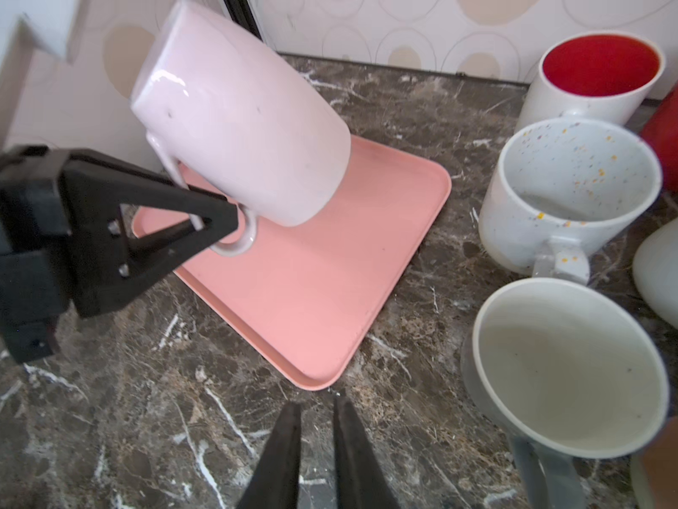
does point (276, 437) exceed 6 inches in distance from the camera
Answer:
no
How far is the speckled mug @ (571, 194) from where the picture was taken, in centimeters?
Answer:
26.8 centimeters
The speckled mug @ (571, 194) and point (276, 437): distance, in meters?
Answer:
0.308 meters
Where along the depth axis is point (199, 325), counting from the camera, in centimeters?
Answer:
32.0 centimeters
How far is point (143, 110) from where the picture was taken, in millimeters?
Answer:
119 millimeters
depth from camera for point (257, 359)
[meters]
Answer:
0.290 meters
